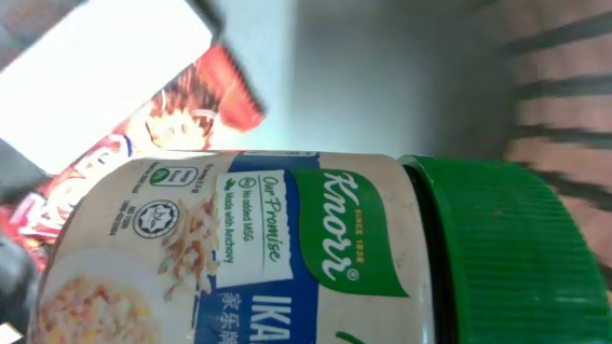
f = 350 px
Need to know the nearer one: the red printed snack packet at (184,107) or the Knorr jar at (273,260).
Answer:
Knorr jar
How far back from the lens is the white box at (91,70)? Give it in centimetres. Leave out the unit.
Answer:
19.4
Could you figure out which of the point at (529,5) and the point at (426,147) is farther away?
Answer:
point at (426,147)
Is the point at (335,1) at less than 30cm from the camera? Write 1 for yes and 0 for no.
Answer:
1
